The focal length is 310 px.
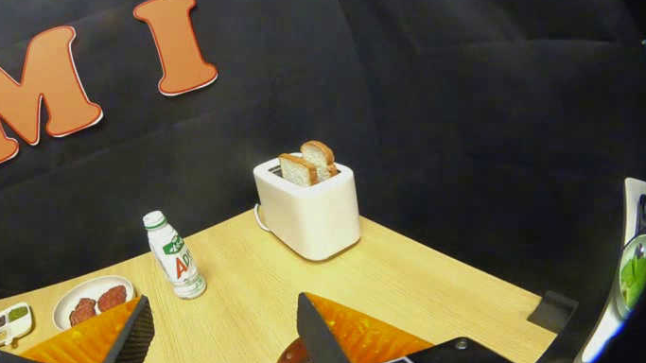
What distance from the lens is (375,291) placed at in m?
0.44

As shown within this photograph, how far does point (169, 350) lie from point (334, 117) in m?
0.79

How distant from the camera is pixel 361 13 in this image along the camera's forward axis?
810 millimetres

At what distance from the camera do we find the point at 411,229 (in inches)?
40.17

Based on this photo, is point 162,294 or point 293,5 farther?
point 293,5

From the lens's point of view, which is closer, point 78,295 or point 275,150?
point 78,295

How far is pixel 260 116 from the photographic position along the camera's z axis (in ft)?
2.50

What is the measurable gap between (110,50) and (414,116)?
831 mm

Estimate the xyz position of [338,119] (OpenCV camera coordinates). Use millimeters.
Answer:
(52, -207, 905)

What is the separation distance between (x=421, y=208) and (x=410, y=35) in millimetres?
584

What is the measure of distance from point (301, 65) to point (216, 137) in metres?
0.33

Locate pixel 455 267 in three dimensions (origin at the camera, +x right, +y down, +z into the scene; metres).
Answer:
(0.229, 0.154, 0.449)

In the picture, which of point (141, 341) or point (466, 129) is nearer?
point (141, 341)

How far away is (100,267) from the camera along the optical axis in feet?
2.03

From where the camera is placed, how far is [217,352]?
351mm

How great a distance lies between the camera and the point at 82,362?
0.06m

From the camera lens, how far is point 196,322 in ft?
1.34

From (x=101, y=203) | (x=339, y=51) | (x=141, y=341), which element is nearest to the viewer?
(x=141, y=341)

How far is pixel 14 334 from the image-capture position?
29.3 centimetres

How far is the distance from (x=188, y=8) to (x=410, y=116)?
2.270 ft

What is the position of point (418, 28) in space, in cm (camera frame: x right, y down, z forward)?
(30.2, -45.1, 71.5)

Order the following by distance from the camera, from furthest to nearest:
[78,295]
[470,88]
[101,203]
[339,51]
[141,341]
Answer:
[339,51] > [470,88] > [101,203] > [78,295] > [141,341]

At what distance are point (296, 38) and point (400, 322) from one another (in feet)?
2.58
